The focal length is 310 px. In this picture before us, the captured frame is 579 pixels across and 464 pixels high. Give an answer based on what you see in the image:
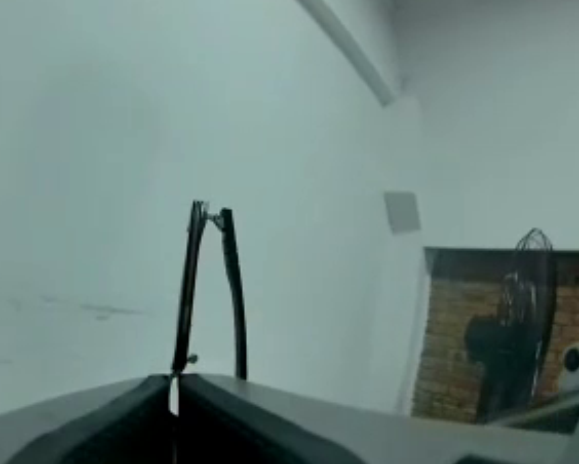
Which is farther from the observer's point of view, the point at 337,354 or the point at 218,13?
the point at 337,354

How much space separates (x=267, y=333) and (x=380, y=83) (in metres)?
1.312

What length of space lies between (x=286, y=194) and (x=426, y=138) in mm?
1143

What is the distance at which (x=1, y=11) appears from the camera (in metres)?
0.270

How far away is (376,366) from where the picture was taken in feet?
5.158

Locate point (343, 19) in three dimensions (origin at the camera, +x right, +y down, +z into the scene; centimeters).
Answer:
(27.4, -84.5, 117.4)

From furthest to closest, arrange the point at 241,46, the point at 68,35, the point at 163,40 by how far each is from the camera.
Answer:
1. the point at 241,46
2. the point at 163,40
3. the point at 68,35

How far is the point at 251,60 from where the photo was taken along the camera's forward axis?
77.1 centimetres

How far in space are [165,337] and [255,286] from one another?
28.2cm

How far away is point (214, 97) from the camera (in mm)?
654

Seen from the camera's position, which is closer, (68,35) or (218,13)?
(68,35)

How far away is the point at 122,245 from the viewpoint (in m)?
0.473

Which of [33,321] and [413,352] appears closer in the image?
[33,321]

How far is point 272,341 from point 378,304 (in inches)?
34.74

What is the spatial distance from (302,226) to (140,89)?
61.0cm

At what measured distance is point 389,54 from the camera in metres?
1.658

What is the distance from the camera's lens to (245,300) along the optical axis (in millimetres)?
748

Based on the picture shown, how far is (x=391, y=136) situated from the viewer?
1.697 metres

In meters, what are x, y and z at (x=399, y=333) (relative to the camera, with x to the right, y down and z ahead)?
(0.551, 0.485, 1.561)

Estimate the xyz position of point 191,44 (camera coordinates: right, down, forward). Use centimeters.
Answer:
(-18.8, -42.0, 59.9)

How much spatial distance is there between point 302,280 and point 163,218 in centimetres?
53.3

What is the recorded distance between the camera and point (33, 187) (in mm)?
344

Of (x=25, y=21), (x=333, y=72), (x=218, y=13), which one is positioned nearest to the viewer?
(x=25, y=21)
